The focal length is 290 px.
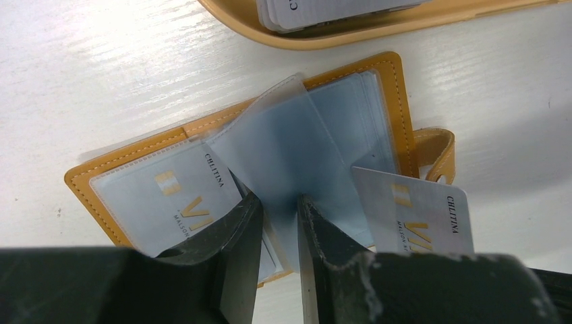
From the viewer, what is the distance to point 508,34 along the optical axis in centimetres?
13.1

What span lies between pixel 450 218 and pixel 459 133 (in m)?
0.061

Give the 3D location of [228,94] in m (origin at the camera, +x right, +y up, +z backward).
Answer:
(-0.028, 0.032, -0.131)

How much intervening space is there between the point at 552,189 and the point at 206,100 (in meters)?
0.201

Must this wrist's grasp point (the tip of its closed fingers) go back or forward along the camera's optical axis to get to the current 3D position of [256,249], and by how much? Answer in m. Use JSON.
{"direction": "back", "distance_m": 0.030}

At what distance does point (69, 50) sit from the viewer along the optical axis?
0.386 ft

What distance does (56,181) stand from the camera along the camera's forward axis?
5.53 inches

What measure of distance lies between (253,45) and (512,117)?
13.4 centimetres

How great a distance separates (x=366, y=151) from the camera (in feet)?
0.461

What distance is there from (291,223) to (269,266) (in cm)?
3.3

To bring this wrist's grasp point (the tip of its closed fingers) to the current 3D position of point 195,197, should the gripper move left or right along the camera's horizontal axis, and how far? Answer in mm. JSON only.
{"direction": "left", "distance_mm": 41}

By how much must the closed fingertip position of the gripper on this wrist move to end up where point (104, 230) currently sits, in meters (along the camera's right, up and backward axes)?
(-0.091, -0.017, 0.000)

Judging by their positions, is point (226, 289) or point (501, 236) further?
point (501, 236)

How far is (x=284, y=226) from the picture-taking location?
0.490ft

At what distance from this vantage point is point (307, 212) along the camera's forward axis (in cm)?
11.1

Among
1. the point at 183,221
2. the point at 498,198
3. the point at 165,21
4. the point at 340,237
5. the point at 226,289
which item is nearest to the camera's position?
the point at 226,289

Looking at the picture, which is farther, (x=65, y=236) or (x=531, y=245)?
(x=531, y=245)

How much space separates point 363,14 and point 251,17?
47 mm

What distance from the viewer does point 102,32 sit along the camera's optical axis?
0.116 m

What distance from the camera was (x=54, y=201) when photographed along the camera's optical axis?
0.145 meters

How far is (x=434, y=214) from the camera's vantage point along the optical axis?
11.3cm

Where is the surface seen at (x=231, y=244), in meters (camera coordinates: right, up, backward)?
(-0.016, -0.022, -0.081)

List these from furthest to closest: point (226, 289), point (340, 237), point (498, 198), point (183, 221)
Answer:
point (498, 198)
point (183, 221)
point (340, 237)
point (226, 289)

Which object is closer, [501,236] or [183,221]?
[183,221]

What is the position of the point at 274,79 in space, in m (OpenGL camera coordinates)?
(-0.007, 0.038, -0.130)

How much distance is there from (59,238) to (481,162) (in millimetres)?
231

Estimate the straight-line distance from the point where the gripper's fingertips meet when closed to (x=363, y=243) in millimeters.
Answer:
53
